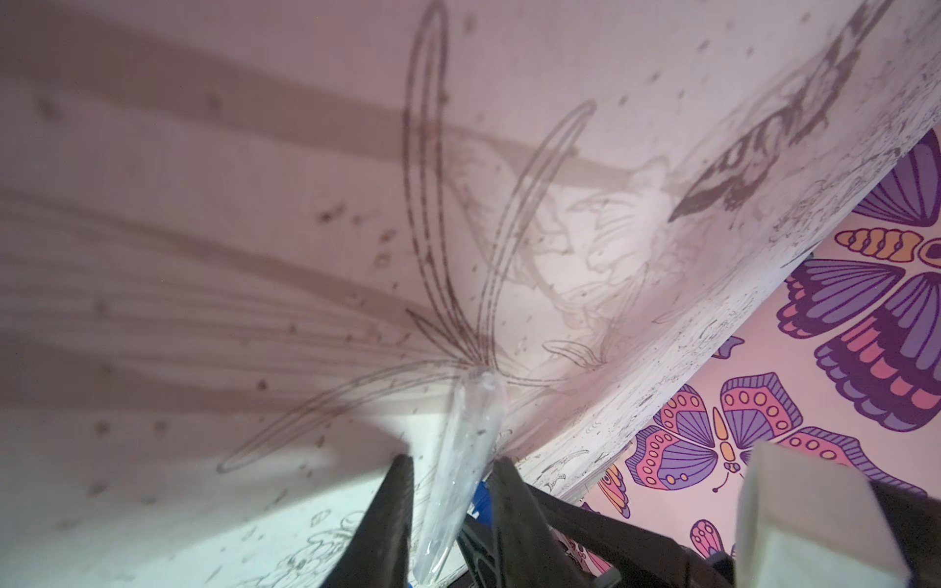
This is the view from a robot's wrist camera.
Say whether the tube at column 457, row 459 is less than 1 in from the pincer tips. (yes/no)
Yes.
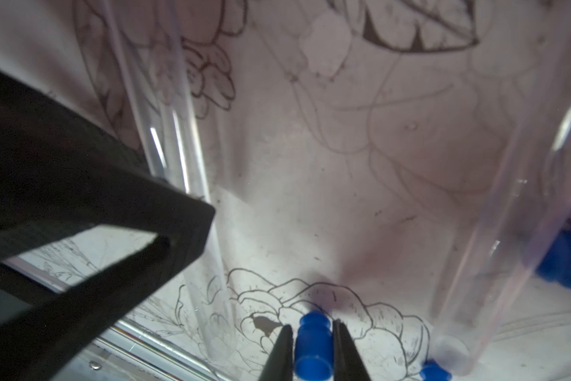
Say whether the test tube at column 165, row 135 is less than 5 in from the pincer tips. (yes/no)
Yes.
